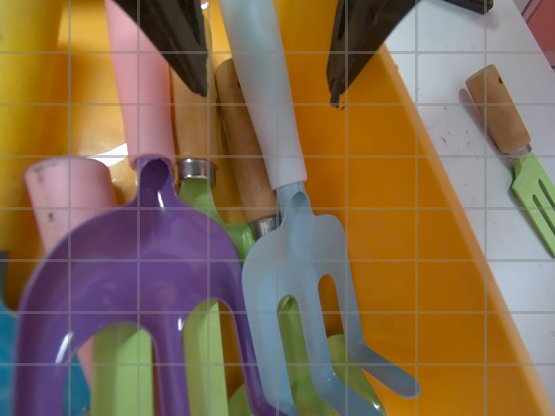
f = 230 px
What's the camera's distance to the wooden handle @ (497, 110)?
About 22.3 cm

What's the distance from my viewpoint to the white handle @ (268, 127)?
About 9.7 cm

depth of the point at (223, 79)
About 11.3 cm

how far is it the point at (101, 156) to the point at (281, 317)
About 11.1 cm

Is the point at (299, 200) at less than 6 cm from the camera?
No

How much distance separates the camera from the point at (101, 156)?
About 11.0 cm

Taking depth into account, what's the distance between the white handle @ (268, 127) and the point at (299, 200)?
About 3.2 cm

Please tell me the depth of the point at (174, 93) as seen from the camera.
About 10.2 cm

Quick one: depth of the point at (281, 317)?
About 10.5 cm

